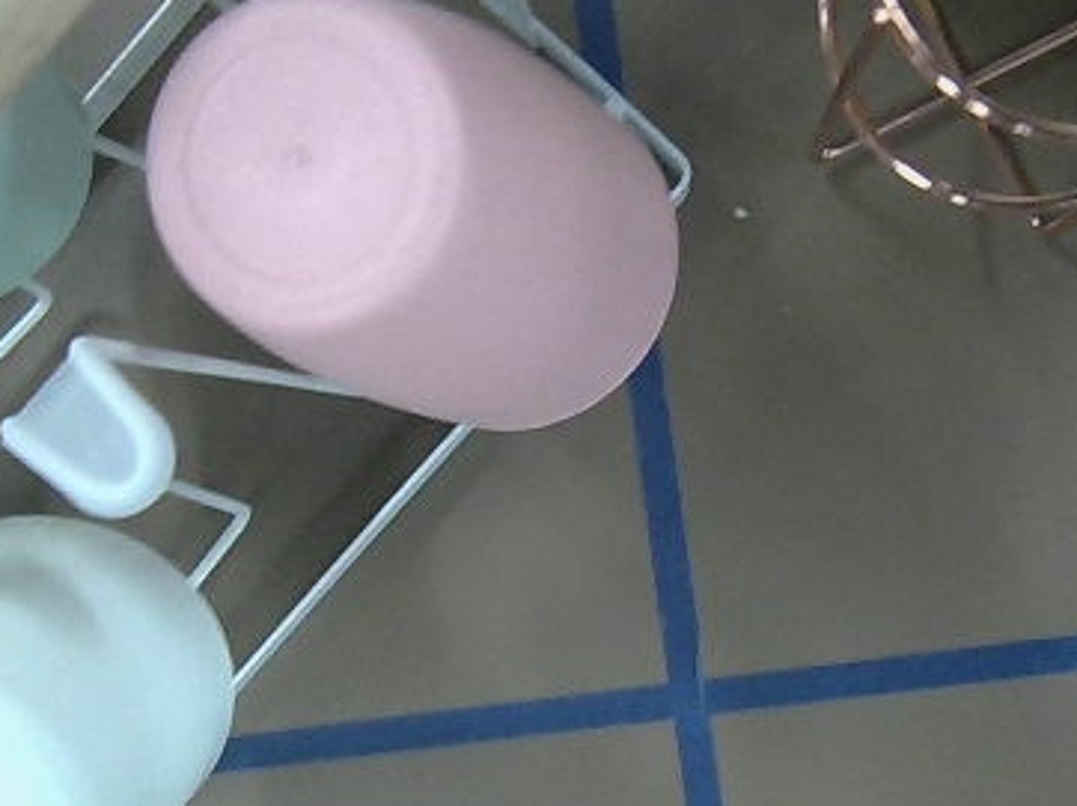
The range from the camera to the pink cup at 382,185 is 20.6 centimetres.
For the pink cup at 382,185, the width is 6.2 centimetres.
